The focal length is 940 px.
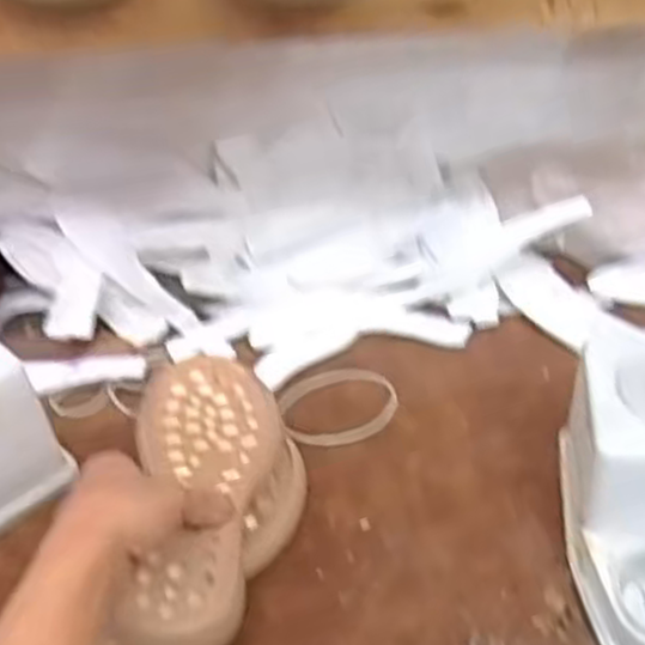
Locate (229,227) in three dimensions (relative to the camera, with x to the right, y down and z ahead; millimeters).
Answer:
(-78, -81, 852)

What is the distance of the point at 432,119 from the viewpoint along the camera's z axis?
2.867ft

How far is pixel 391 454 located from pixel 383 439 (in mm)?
14

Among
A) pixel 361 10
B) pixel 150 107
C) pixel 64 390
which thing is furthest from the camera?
pixel 150 107

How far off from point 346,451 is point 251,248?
23.1 centimetres

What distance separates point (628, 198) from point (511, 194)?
0.106m

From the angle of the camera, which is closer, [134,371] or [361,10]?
[361,10]

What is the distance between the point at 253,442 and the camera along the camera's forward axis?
0.667 m

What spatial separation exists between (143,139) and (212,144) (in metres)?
0.058

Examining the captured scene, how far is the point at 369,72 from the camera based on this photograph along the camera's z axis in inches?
33.33

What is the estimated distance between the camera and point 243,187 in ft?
2.836

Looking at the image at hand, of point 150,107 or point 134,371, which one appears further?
point 150,107

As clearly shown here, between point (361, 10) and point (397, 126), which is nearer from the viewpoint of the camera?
point (361, 10)

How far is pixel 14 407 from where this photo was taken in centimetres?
63.8

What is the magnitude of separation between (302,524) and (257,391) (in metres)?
0.109

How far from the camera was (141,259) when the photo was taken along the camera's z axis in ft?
2.737

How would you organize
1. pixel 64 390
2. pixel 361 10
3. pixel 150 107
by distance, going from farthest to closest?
pixel 150 107, pixel 64 390, pixel 361 10

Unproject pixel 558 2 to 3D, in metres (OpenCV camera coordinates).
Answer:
(0.128, -0.171, 0.511)

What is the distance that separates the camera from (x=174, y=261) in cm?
83.5

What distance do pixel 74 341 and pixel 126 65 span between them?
9.26 inches

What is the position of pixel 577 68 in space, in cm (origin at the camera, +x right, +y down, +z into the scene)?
(22.9, -22.6, 84.3)

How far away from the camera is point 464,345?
2.529 feet

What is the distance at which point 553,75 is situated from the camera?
0.852 metres
